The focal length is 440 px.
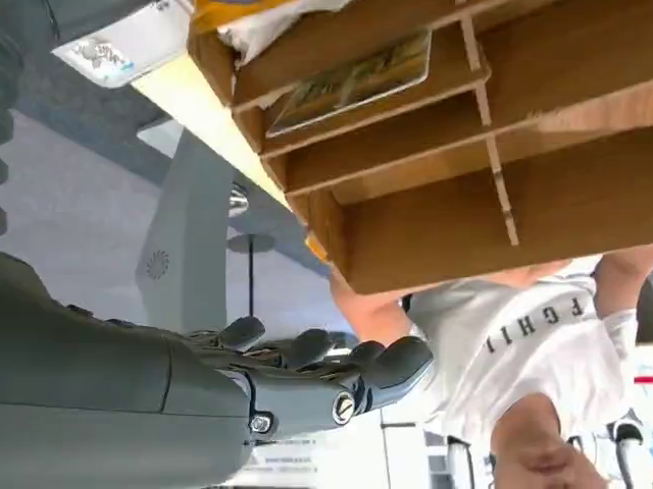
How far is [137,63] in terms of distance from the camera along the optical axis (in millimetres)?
228

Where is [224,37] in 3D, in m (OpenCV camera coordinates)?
(-0.044, -0.089, 0.187)

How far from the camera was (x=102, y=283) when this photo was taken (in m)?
3.159

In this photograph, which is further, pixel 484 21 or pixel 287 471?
pixel 287 471

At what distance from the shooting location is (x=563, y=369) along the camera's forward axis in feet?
2.775

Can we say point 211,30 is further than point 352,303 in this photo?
No

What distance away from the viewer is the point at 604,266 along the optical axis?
2.970 ft

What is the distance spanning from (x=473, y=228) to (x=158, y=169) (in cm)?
175.1

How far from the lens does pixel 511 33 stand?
0.198m

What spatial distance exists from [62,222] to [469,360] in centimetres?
211.9

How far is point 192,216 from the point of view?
1337 millimetres

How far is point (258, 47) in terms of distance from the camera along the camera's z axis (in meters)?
0.187

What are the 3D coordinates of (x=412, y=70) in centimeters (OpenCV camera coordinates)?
(2.6, -5.3, 13.5)

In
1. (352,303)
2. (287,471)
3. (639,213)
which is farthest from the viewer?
(287,471)

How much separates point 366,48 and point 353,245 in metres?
0.136

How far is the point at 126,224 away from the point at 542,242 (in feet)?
7.697

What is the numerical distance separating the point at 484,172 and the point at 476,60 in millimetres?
101

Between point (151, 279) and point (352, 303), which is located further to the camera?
point (151, 279)

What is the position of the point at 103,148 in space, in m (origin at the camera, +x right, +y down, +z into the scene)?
(-0.844, -0.365, 1.616)

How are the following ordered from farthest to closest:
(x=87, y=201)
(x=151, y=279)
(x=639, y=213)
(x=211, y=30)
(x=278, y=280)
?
(x=278, y=280) > (x=87, y=201) > (x=151, y=279) > (x=639, y=213) > (x=211, y=30)

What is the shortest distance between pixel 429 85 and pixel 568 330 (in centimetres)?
81.8

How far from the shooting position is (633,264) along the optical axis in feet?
2.906

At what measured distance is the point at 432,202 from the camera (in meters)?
0.269
